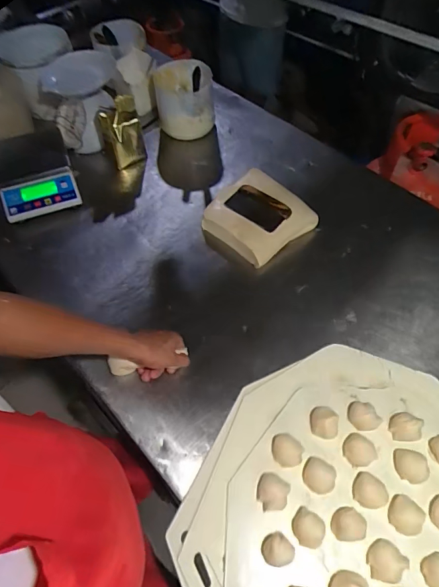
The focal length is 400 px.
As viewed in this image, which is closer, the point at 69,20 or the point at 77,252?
the point at 77,252

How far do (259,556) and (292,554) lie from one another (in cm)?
5.4

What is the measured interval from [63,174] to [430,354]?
0.921 m

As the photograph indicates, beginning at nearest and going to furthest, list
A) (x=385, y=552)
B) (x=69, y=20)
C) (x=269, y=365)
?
1. (x=385, y=552)
2. (x=269, y=365)
3. (x=69, y=20)

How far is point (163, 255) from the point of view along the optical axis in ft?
3.068

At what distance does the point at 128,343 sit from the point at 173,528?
0.290m

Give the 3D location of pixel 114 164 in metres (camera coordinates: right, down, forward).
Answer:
(-0.295, -0.362, 1.122)

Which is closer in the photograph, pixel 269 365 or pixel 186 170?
pixel 269 365

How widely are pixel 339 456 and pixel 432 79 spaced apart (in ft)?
4.066

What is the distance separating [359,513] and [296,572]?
126 mm

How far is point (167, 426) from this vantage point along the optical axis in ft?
2.405

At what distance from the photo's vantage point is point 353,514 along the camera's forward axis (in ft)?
1.954

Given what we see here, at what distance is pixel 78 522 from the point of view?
0.358 metres

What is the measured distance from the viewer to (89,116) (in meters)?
1.097

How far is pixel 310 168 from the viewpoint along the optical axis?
1.079 metres

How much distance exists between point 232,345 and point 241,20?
5.553 ft

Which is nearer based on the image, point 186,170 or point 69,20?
point 186,170

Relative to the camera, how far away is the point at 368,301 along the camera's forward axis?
857 millimetres

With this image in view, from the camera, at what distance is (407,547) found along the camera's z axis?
1.965 ft

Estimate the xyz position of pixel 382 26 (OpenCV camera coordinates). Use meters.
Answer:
(0.269, -0.440, 0.662)

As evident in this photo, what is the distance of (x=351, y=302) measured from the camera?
0.856 meters

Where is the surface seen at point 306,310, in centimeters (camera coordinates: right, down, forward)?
(18.5, 3.5, 85.5)

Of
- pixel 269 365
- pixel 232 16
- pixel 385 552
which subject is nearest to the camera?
pixel 385 552
